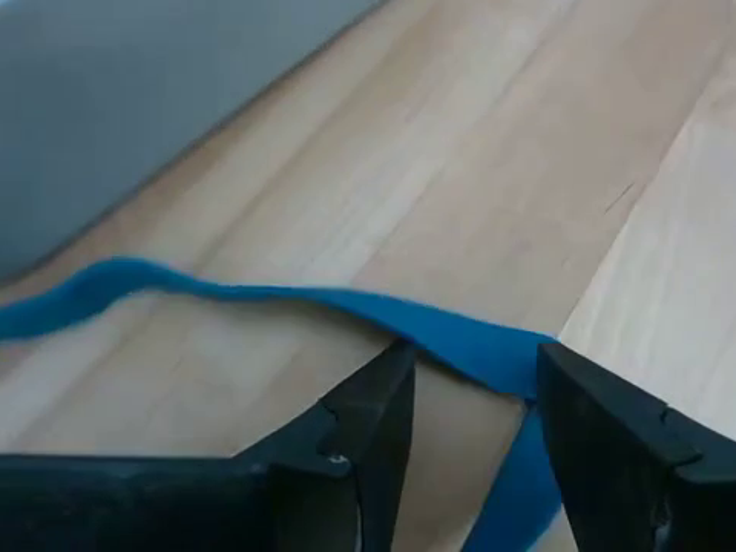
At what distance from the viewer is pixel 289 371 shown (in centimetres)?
10.9

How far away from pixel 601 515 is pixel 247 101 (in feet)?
0.39

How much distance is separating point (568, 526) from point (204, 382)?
0.248ft

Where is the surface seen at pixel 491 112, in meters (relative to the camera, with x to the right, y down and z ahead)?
(0.034, -0.044, 0.132)

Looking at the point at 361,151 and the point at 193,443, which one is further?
the point at 361,151

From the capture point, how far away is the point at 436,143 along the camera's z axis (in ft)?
0.42

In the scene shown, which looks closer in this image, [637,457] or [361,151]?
[637,457]

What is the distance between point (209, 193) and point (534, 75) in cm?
9.3

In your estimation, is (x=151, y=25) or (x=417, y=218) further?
(x=417, y=218)

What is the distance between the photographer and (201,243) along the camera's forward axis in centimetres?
11.8

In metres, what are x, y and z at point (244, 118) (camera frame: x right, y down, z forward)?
(-0.030, -0.039, 0.128)

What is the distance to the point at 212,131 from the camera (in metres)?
0.13

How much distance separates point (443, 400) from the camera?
107mm

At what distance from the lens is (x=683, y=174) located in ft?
0.42

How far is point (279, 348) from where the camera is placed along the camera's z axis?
0.362 feet

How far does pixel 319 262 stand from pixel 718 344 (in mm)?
99

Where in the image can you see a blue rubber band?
(120, 278)

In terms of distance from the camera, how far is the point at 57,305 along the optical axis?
0.368 feet
